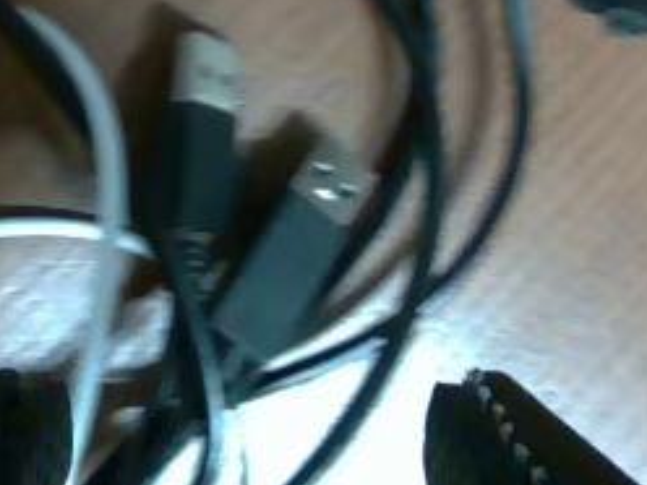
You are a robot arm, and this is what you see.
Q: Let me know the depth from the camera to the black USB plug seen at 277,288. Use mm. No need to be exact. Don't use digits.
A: one hundred forty-five millimetres
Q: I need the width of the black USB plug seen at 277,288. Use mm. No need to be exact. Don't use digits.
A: fifteen millimetres
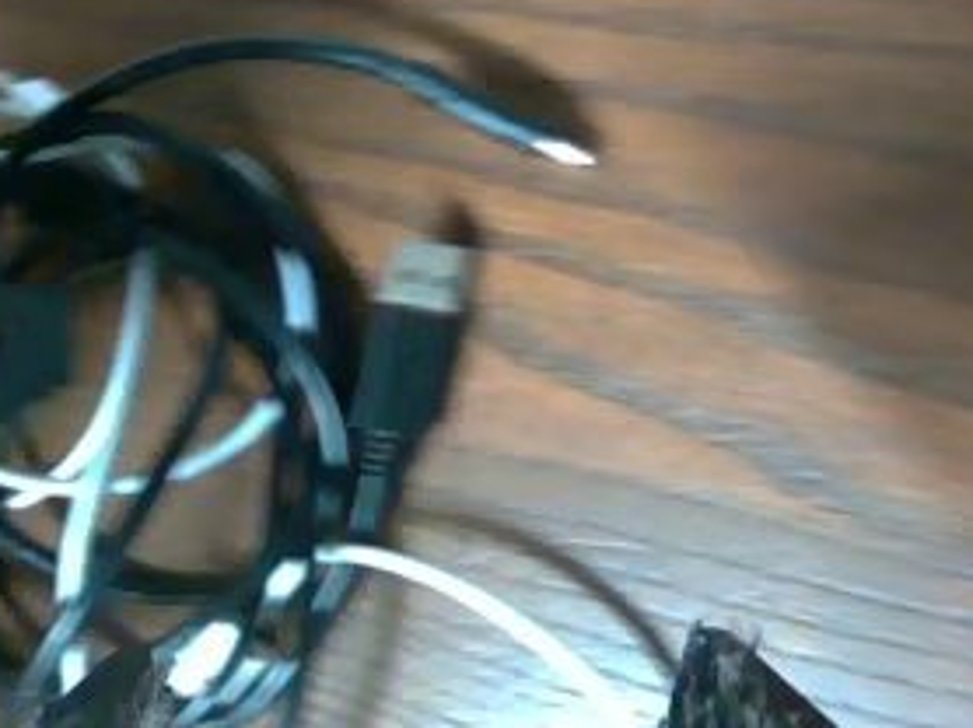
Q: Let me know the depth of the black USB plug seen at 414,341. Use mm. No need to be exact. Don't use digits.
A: one hundred ninety-five millimetres
